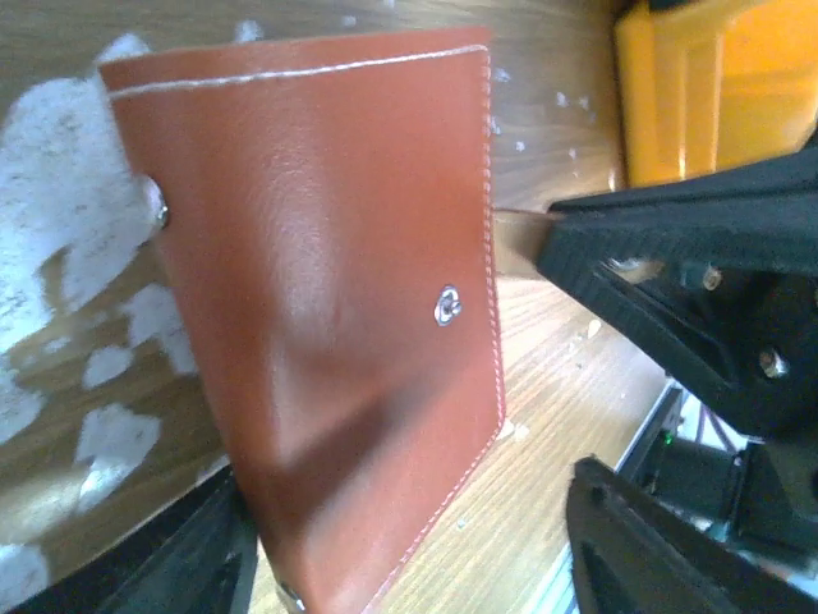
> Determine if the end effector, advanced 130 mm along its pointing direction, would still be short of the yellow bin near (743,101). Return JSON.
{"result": true}
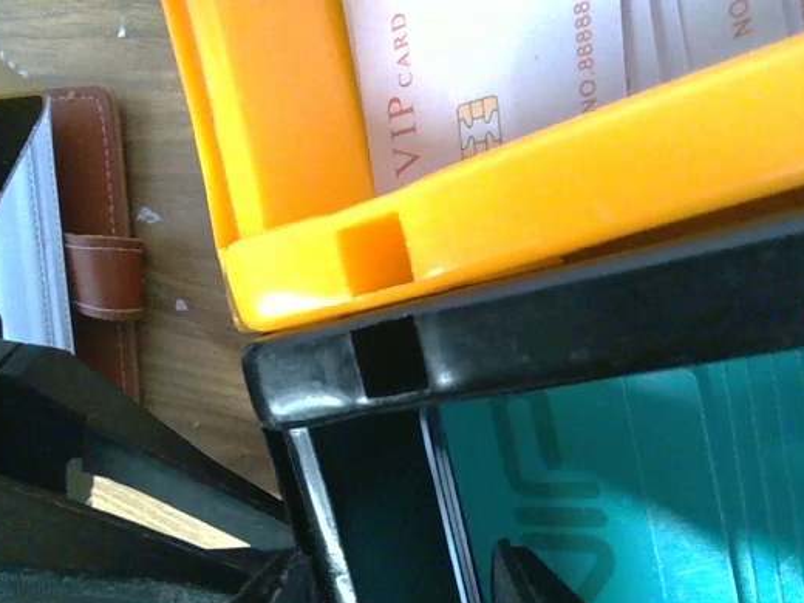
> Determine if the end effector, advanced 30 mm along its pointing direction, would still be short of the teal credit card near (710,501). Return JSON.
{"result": false}
